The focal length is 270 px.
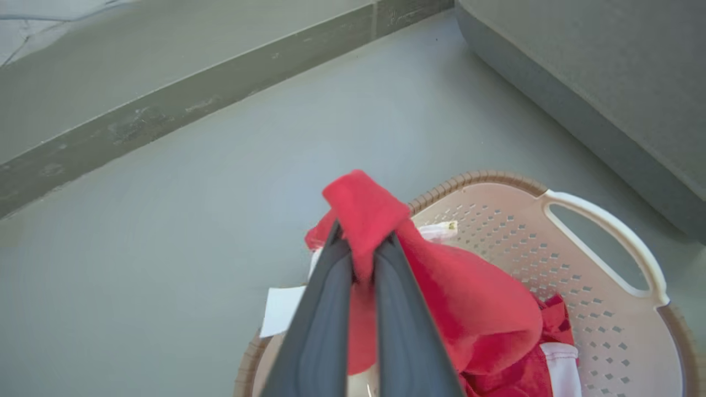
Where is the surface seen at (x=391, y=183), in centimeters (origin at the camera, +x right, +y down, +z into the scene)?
(5.5, -0.9, 39.0)

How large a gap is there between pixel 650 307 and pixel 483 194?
0.480 feet

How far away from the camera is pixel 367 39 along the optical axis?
51.1cm

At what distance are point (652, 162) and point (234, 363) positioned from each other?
1.727 feet

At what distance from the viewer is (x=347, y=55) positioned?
50.6 cm

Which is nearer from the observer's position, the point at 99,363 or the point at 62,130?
the point at 99,363

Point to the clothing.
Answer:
(474, 308)

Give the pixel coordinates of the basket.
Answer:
(602, 331)

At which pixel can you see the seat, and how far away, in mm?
(606, 71), 280 mm

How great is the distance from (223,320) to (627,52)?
0.525 m

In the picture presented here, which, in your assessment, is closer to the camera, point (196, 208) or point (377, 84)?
point (196, 208)

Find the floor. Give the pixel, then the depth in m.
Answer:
(220, 231), 0.358 m

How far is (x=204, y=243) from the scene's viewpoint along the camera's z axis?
1.151ft

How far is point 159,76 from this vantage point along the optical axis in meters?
0.383

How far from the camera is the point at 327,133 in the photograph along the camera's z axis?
428mm

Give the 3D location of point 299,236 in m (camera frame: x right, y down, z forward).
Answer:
(-0.072, 0.063, 0.356)

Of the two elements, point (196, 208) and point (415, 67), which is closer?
point (196, 208)

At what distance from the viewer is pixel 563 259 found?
0.776ft

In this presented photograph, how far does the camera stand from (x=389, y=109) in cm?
45.0

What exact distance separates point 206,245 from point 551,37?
50.3 centimetres

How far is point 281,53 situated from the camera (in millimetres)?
436
